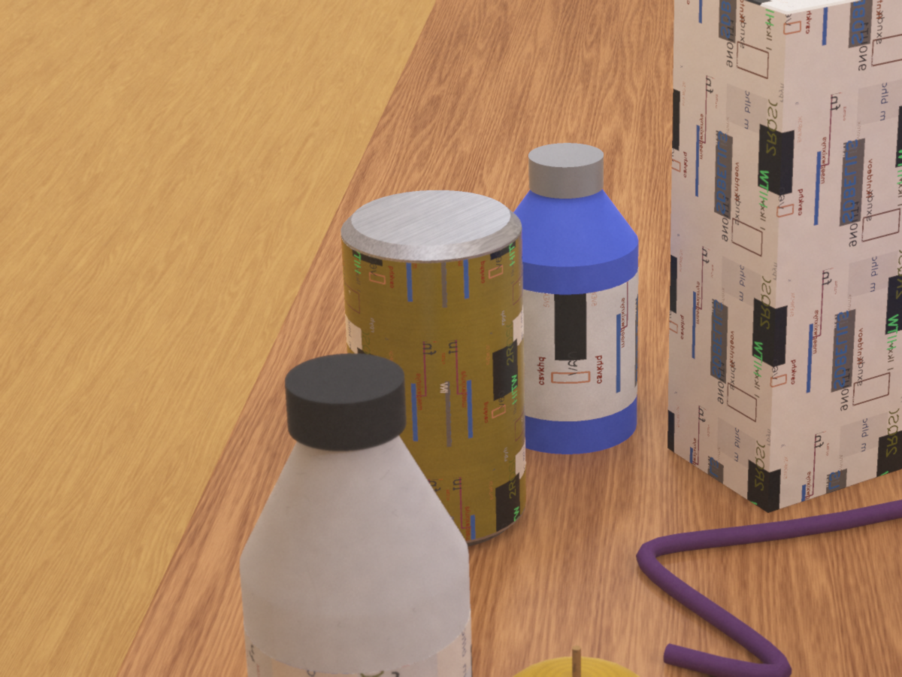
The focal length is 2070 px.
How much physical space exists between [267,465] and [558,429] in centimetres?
12.0

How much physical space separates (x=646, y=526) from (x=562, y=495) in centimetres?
4.0

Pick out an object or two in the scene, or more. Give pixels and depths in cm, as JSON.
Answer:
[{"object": "bottle", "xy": [353, 541], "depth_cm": 51.2}]

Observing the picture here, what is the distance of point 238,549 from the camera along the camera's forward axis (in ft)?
2.561

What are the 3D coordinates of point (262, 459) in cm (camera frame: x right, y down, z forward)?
(-7.7, 5.0, 84.8)

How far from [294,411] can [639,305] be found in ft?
1.617

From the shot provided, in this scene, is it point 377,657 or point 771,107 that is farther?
point 771,107

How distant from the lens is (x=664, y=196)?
1.124m

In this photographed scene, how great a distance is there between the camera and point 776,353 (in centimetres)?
76.8

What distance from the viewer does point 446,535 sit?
1.734 feet

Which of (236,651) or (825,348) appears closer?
(236,651)

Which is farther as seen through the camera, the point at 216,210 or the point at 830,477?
the point at 216,210

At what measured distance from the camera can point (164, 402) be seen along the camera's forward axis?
2726 mm

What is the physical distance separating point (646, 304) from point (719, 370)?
189 mm

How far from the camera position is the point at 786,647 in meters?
0.708

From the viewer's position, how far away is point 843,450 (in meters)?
0.803

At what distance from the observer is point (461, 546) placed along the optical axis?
0.535m

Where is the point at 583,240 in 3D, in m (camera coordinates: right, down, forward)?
(0.052, -0.039, 0.815)
